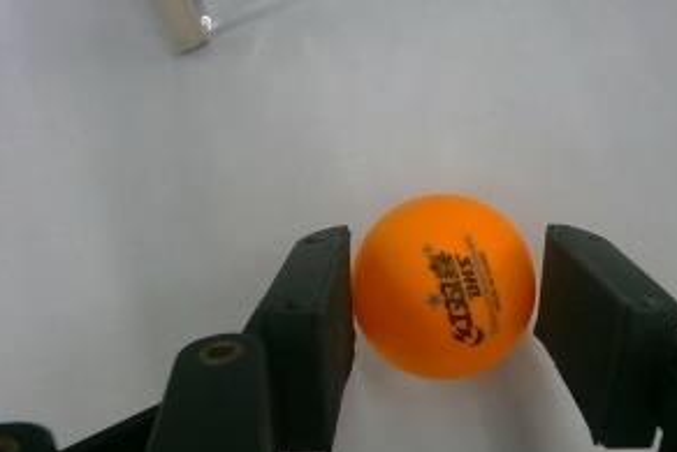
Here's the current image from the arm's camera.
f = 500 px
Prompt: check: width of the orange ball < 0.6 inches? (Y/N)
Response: N.

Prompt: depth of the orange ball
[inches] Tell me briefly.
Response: Somewhere near 3.6 inches.

